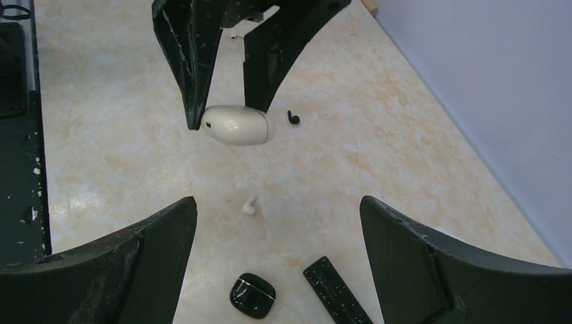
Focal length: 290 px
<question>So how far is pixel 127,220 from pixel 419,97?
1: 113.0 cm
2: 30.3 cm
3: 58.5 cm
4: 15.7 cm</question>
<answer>3</answer>
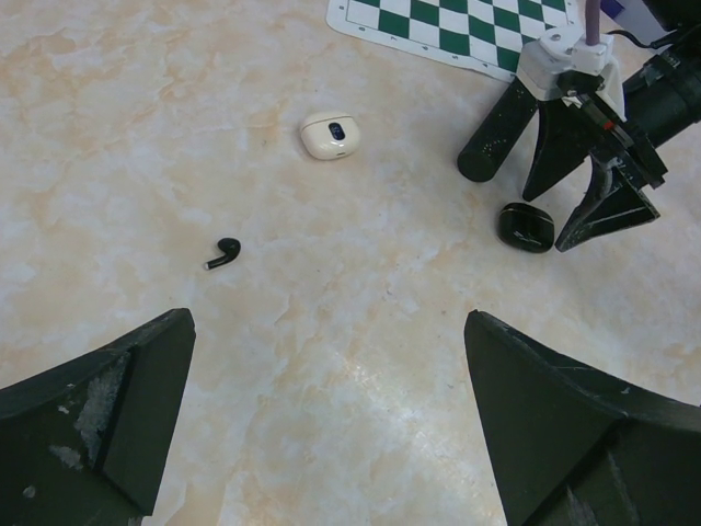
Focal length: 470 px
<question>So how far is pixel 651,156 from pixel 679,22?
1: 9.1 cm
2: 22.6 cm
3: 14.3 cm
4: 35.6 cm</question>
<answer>1</answer>
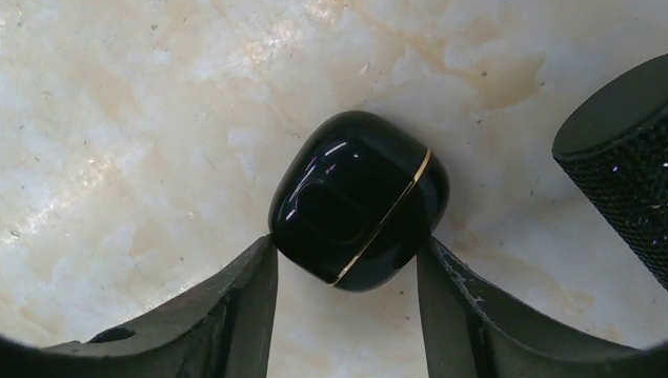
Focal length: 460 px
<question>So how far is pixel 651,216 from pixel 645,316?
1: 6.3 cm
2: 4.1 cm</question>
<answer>1</answer>
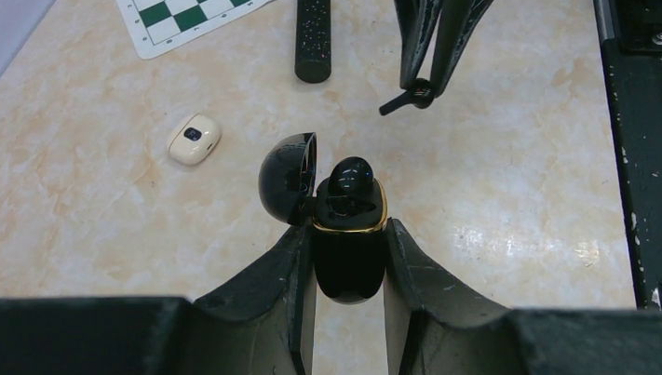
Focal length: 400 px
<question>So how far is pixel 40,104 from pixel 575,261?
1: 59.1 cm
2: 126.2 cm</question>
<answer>1</answer>
